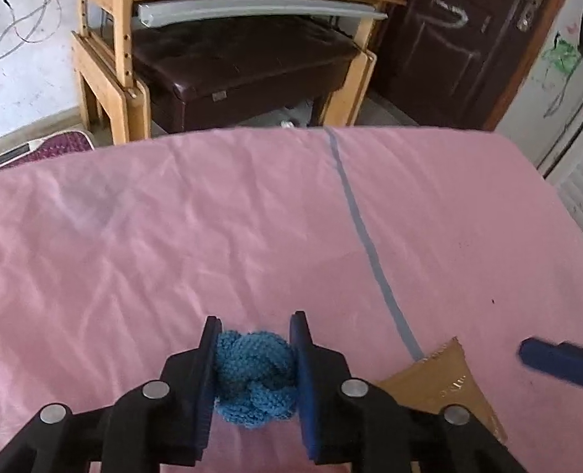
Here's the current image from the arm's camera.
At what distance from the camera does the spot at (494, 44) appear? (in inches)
50.4 inches
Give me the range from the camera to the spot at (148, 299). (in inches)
5.3 inches
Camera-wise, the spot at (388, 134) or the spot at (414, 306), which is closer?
the spot at (414, 306)
